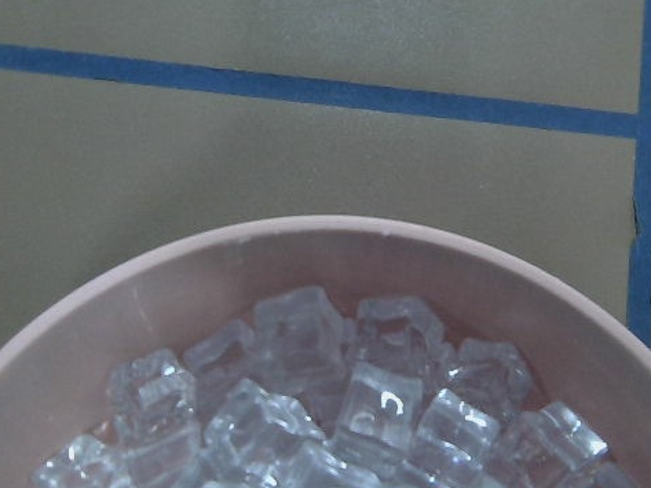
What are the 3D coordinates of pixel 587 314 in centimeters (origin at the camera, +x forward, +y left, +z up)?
(14.2, -5.9, -1.6)

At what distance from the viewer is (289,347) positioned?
19.0 cm

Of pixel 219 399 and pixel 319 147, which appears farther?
pixel 319 147

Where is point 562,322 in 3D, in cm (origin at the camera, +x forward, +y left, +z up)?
(15.2, -5.8, -1.9)

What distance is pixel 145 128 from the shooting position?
9.76 inches

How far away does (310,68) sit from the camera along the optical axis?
0.249 meters

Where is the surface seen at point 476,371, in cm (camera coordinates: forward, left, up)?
(18.8, -4.5, -3.8)

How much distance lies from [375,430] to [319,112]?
0.126 meters

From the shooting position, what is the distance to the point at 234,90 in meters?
0.249

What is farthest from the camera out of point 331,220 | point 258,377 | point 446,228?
point 446,228

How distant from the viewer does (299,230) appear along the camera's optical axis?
5.67 inches

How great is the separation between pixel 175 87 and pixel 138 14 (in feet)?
0.109

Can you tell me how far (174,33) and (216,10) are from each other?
0.75 inches

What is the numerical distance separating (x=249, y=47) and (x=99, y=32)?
5.8 cm

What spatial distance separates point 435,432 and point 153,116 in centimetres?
15.7

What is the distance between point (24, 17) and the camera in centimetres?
25.4

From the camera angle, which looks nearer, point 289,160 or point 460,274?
point 460,274

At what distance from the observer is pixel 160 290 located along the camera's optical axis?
157 millimetres

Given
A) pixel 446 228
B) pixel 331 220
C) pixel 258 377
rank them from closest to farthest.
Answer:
pixel 331 220 < pixel 258 377 < pixel 446 228

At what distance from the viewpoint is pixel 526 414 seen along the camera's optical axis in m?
0.183

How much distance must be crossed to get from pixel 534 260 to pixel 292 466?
12.1 centimetres

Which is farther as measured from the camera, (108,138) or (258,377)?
(108,138)

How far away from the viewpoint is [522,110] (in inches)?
9.66
